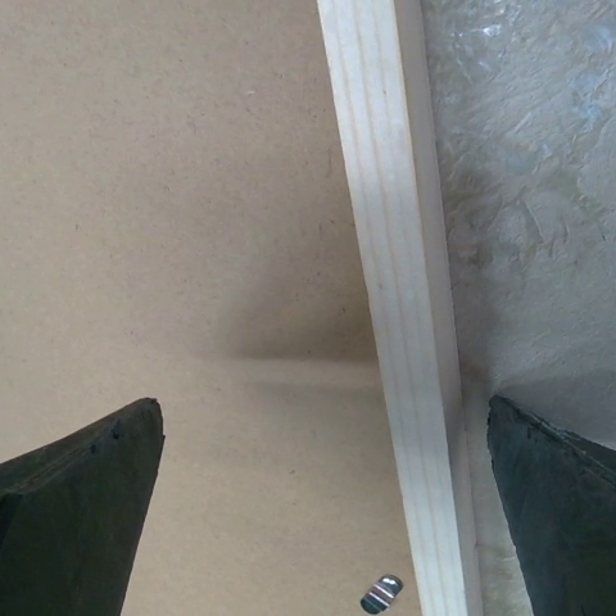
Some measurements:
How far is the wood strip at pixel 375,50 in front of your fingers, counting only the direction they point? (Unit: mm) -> about 33 mm
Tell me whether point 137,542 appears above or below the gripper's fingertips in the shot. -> below
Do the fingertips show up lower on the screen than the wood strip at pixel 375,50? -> yes
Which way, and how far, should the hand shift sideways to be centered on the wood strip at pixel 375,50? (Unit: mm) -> right by 11 mm
